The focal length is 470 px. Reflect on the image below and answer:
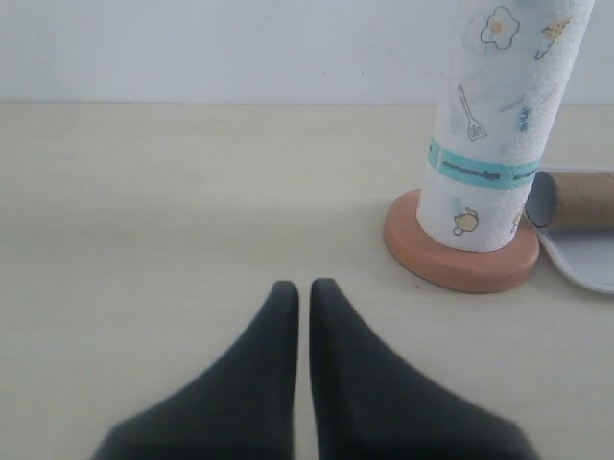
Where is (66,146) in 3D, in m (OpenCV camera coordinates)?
(-0.281, -0.074, 0.561)

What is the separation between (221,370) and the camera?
0.075 metres

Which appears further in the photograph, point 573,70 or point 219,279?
point 573,70

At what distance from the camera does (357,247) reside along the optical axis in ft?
1.374

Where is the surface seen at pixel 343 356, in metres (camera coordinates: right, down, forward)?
(0.006, 0.025, 0.079)

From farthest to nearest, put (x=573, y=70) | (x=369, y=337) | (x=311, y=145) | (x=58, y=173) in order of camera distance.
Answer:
(x=573, y=70), (x=311, y=145), (x=58, y=173), (x=369, y=337)

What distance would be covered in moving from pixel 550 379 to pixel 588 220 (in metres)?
0.164

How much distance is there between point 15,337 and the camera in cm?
32.8

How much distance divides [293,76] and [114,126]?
24.6 centimetres

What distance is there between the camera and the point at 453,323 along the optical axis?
1.145ft

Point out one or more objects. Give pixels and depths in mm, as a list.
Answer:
- soft towel roll [498, 125]: 315 mm
- holder [460, 273]: 378 mm

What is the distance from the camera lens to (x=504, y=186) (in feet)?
1.123

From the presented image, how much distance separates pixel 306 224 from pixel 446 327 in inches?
6.26

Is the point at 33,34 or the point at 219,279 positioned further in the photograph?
the point at 33,34

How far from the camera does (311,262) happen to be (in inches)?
15.75

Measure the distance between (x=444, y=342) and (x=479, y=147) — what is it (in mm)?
139

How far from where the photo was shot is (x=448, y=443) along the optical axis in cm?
5.1

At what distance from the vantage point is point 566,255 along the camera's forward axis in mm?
413
